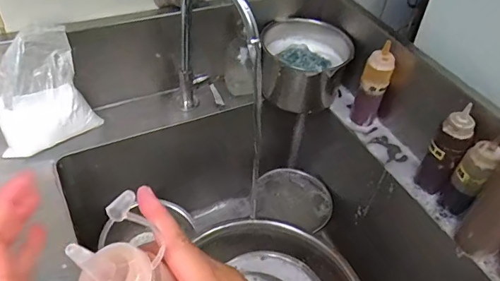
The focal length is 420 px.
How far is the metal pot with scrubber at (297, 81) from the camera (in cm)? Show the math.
Edge pixels: (308, 18), (308, 113)
True size ≈ 19.0 cm
Size in the image = 113 - 18 = 95 px
Depth = focal length * true size / size in the image = 420 * 19.0 / 95 = 84.0 cm
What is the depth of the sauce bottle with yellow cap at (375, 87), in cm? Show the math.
Edge pixels: (389, 39), (359, 125)
True size ≈ 16.5 cm
Size in the image = sqrt((389 - 359)^2 + (125 - 39)^2) = 91 px
Depth = focal length * true size / size in the image = 420 * 16.5 / 91 = 76.2 cm
